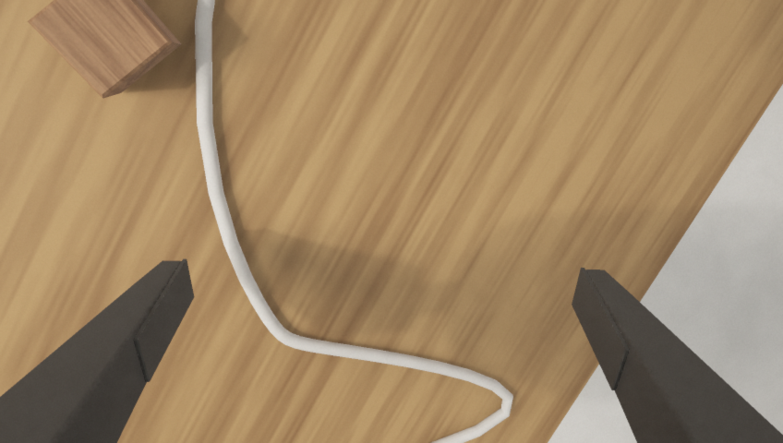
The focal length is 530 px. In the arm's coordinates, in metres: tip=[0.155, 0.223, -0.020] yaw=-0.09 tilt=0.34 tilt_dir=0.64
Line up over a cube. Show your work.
Cube: pixel (106, 40)
Going straight down, the gripper lands at: (358, 239)
Gap right in the picture ≈ -0.065 m
Gap up in the picture ≈ 0.060 m
Picture right, in the arm's axes = (cos(yaw), sin(yaw)) = (cos(-0.09), sin(-0.09)) = (0.996, -0.090)
Picture up, in the arm's axes = (-sin(yaw), cos(yaw)) = (0.090, 0.996)
Move = gap right × picture right + gap up × picture up = -0.065 × (0.996, -0.090) + 0.060 × (0.090, 0.996) = (-0.059, 0.066) m
New position = tip + move = (0.155, 0.223) + (-0.059, 0.066) = (0.096, 0.289) m
Length of the move = √((-0.059)² + 0.066²) = 0.089 m
Lined up already (within 0.02 m)? 0.089 ≥ 0.02, so no
